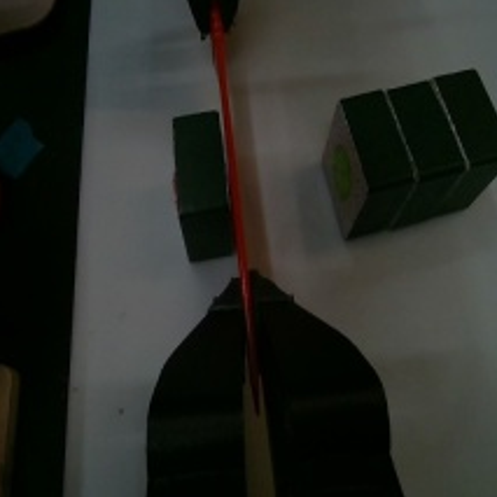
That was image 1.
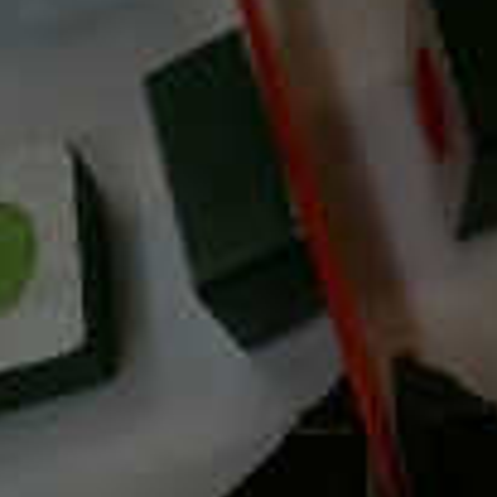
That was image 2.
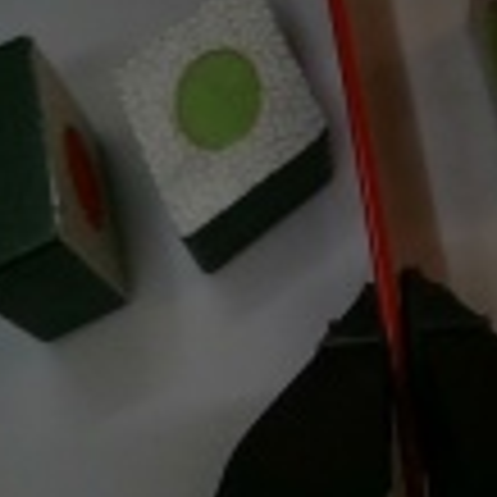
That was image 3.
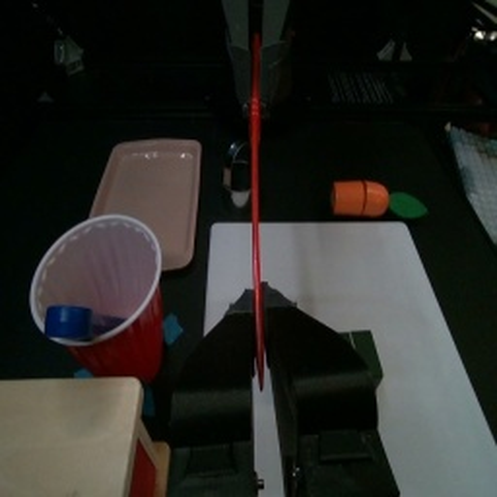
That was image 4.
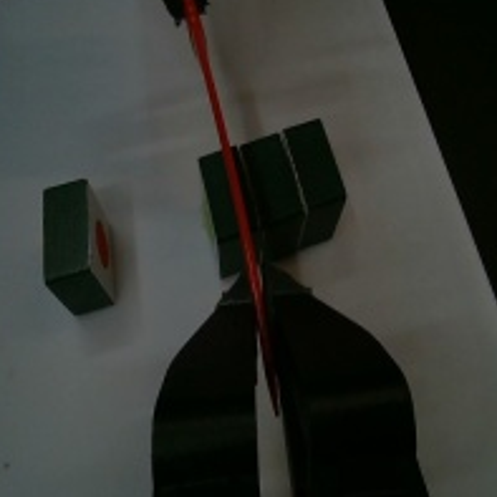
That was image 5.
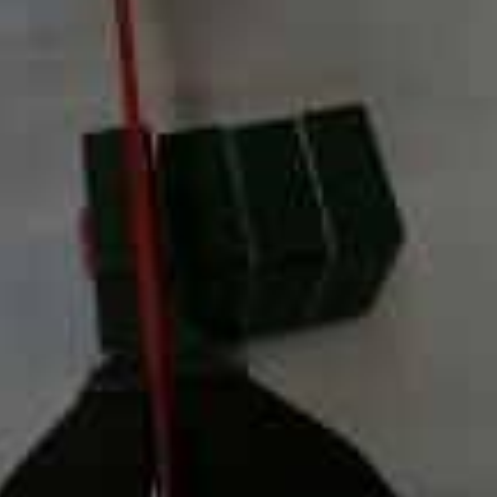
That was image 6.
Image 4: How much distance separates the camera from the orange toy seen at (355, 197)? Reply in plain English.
I'd estimate 0.432 m.
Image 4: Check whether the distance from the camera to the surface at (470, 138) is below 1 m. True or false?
True.
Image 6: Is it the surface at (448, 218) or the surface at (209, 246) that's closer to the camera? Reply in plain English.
the surface at (209, 246)
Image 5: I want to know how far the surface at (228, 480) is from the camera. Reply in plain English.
0.073 m from the camera.
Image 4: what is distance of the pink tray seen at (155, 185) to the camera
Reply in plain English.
The pink tray seen at (155, 185) sits about 0.498 m away.
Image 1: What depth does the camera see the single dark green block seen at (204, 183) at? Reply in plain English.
About 0.146 m.
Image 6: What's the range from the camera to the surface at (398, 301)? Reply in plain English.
About 0.246 m from the camera.
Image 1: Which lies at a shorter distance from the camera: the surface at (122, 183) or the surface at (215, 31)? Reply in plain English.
The closer one is the surface at (215, 31).
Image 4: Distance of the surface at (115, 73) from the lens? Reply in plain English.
Maybe 0.742 m.
